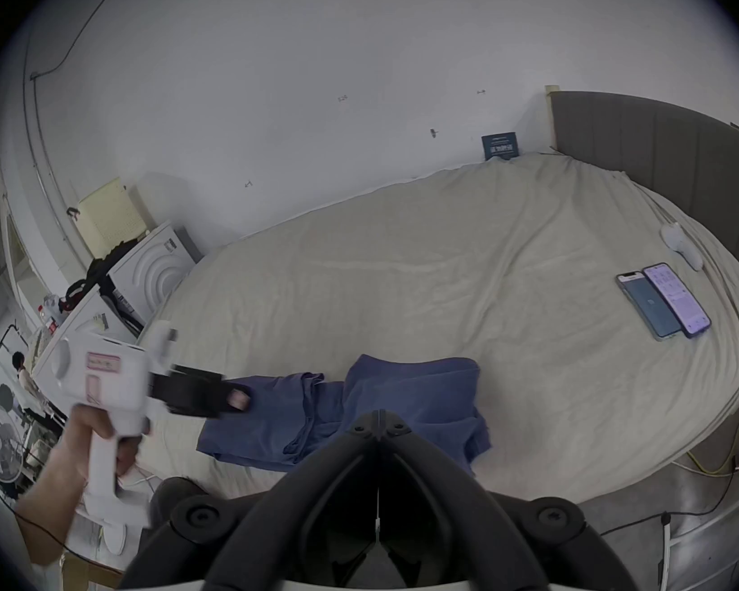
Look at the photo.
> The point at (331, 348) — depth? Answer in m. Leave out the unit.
0.420
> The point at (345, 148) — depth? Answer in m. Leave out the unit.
1.081
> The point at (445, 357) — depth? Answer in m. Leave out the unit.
0.332
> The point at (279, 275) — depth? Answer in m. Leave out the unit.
0.697
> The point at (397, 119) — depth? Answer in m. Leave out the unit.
0.973
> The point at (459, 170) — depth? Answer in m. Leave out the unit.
0.933
